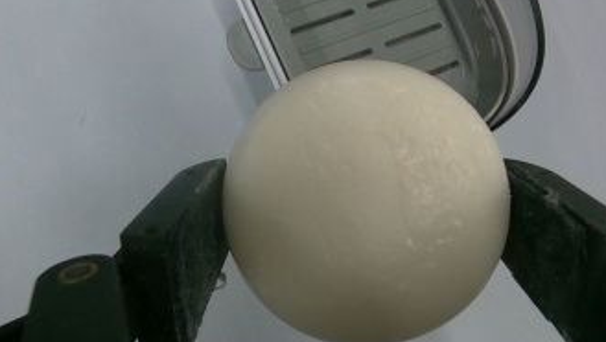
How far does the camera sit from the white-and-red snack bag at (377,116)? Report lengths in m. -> no white-and-red snack bag visible
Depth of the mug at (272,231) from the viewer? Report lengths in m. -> not in the image
